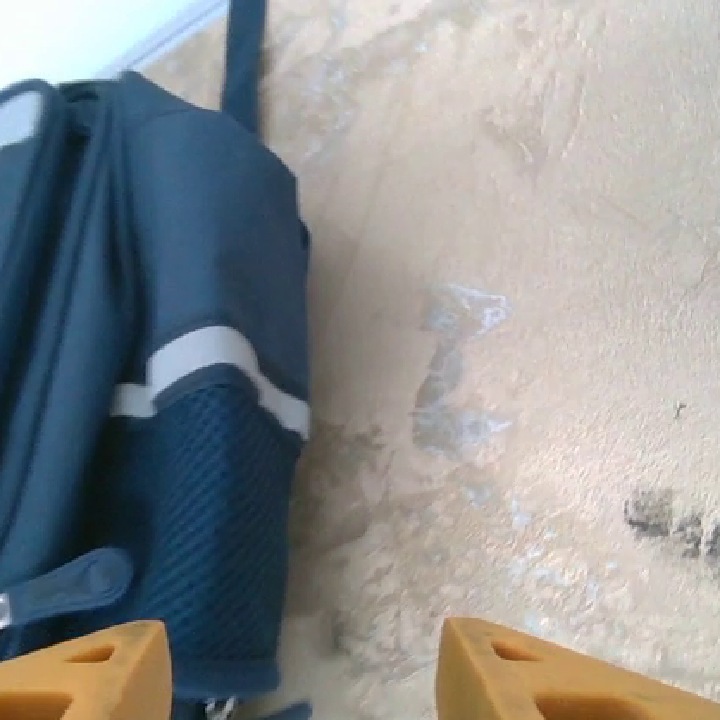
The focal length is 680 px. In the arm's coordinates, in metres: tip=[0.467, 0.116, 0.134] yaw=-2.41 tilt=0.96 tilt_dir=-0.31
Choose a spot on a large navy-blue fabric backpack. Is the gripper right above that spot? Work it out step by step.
Large navy-blue fabric backpack: pixel (99, 343)
Spot straight below the gripper: (557, 651)
Gap right in the image ≈ -0.091 m
Gap up in the image ≈ 0.083 m
Image right, in the arm's axes = (cos(yaw), sin(yaw)) = (cos(-2.41), sin(-2.41)) = (-0.744, -0.668)
Image up, in the arm's axes = (-sin(yaw), cos(yaw)) = (0.668, -0.744)
Move = gap right × image right + gap up × image up = -0.091 × (-0.744, -0.668) + 0.083 × (0.668, -0.744) = (0.123, -0.001) m
Goal = tip + move = (0.467, 0.116) + (0.123, -0.001) = (0.590, 0.115) m
Distance to move = √(0.123² + (-0.001)²) = 0.123 m
Lined up (within 0.02 m)? 0.123 ≥ 0.02, so no
